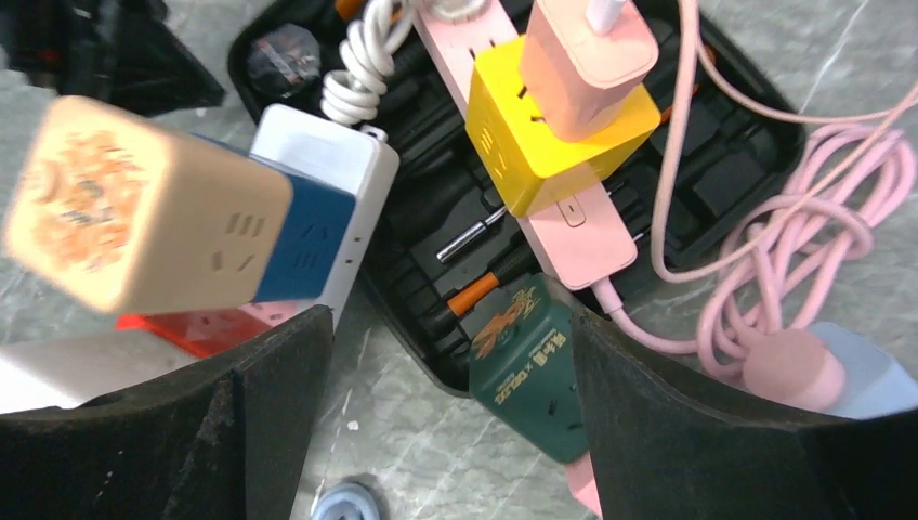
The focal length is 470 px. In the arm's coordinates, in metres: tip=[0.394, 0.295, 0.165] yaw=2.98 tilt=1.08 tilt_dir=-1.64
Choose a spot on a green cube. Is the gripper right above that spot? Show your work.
Green cube: pixel (530, 368)
Going straight down, the gripper lands at: (486, 330)
Error right in the image ≈ 0.023 m
Error up in the image ≈ -0.017 m
Image right, in the arm's axes = (cos(yaw), sin(yaw)) = (cos(2.98), sin(2.98)) = (-0.987, 0.161)
Image up, in the arm's axes = (-sin(yaw), cos(yaw)) = (-0.161, -0.987)
Move = error right × image right + error up × image up = 0.023 × (-0.987, 0.161) + (-0.017) × (-0.161, -0.987) = (-0.020, 0.020) m
New position = tip + move = (0.394, 0.295) + (-0.020, 0.020) = (0.374, 0.315) m
Length of the move = √((-0.020)² + 0.020²) = 0.028 m
Lined up (within 0.02 m)? 0.028 ≥ 0.02, so no
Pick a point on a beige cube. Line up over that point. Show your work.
Beige cube: pixel (141, 222)
Going straight down, the gripper lands at: (486, 330)
Error right in the image ≈ -0.083 m
Error up in the image ≈ 0.026 m
Image right, in the arm's axes = (cos(yaw), sin(yaw)) = (cos(2.98), sin(2.98)) = (-0.987, 0.161)
Image up, in the arm's axes = (-sin(yaw), cos(yaw)) = (-0.161, -0.987)
Move = error right × image right + error up × image up = -0.083 × (-0.987, 0.161) + 0.026 × (-0.161, -0.987) = (0.078, -0.039) m
New position = tip + move = (0.394, 0.295) + (0.078, -0.039) = (0.472, 0.256) m
Length of the move = √(0.078² + (-0.039)²) = 0.087 m
Lined up already (within 0.02 m)? 0.087 ≥ 0.02, so no
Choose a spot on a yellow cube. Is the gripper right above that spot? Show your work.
Yellow cube: pixel (559, 135)
Going straight down, the gripper lands at: (486, 330)
Error right in the image ≈ 0.038 m
Error up in the image ≈ 0.072 m
Image right, in the arm's axes = (cos(yaw), sin(yaw)) = (cos(2.98), sin(2.98)) = (-0.987, 0.161)
Image up, in the arm's axes = (-sin(yaw), cos(yaw)) = (-0.161, -0.987)
Move = error right × image right + error up × image up = 0.038 × (-0.987, 0.161) + 0.072 × (-0.161, -0.987) = (-0.049, -0.065) m
New position = tip + move = (0.394, 0.295) + (-0.049, -0.065) = (0.345, 0.230) m
Length of the move = √((-0.049)² + (-0.065)²) = 0.081 m
Lined up (within 0.02 m)? 0.081 ≥ 0.02, so no
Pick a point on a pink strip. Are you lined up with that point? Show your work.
Pink strip: pixel (574, 233)
Going straight down, the gripper lands at: (486, 330)
Error right in the image ≈ 0.045 m
Error up in the image ≈ 0.049 m
Image right, in the arm's axes = (cos(yaw), sin(yaw)) = (cos(2.98), sin(2.98)) = (-0.987, 0.161)
Image up, in the arm's axes = (-sin(yaw), cos(yaw)) = (-0.161, -0.987)
Move = error right × image right + error up × image up = 0.045 × (-0.987, 0.161) + 0.049 × (-0.161, -0.987) = (-0.052, -0.041) m
New position = tip + move = (0.394, 0.295) + (-0.052, -0.041) = (0.342, 0.254) m
Length of the move = √((-0.052)² + (-0.041)²) = 0.066 m
Lined up (within 0.02 m)? 0.066 ≥ 0.02, so no
